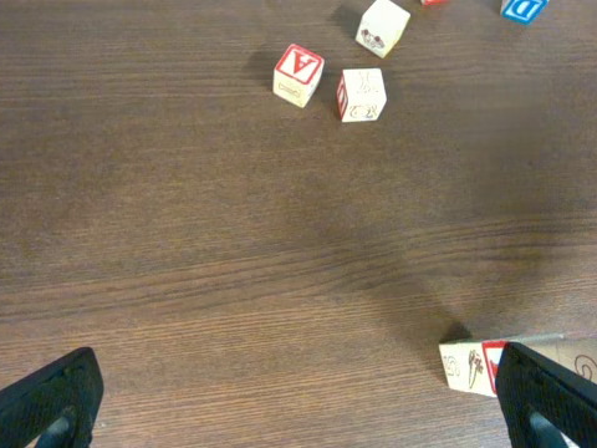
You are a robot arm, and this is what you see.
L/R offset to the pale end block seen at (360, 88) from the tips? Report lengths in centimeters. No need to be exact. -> 5cm to the right
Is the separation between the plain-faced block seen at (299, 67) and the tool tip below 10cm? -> No
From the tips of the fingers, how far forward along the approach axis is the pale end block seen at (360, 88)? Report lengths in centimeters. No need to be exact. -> About 26cm
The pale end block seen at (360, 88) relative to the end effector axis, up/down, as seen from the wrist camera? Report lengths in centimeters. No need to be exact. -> 3cm up
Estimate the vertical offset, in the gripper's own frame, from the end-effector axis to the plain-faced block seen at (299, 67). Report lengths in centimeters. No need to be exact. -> 4cm up
